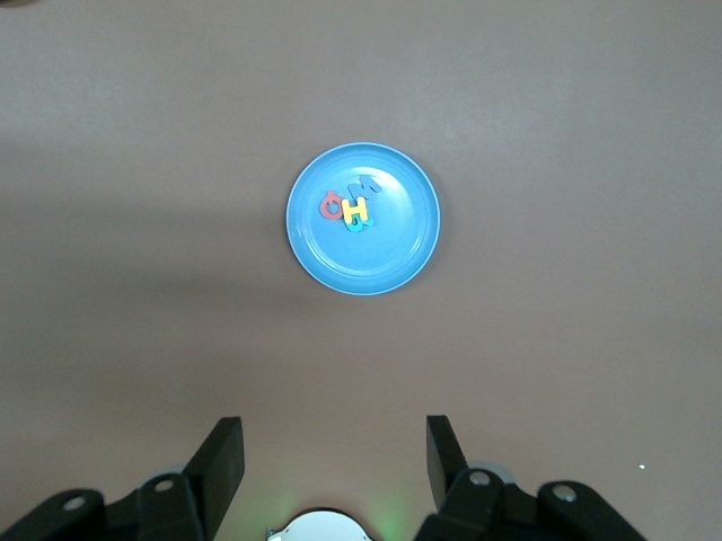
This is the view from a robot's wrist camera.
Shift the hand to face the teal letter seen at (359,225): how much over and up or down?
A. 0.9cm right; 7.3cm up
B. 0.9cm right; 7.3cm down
A
